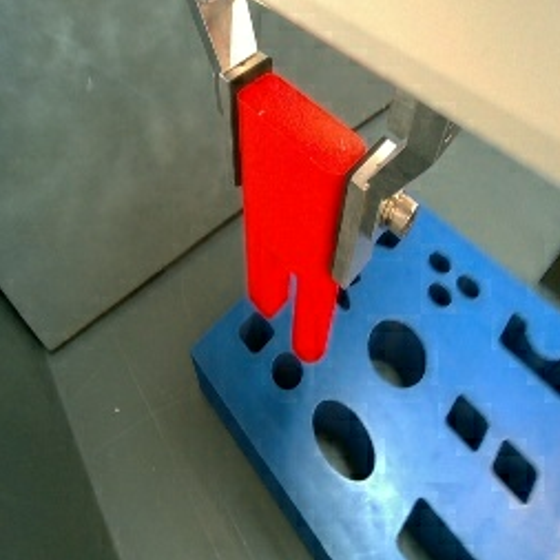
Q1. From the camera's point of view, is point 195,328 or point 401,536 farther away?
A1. point 195,328

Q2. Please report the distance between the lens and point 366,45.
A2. about 75 millimeters

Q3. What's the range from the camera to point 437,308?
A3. about 275 millimeters

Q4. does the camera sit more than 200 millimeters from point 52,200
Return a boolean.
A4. true

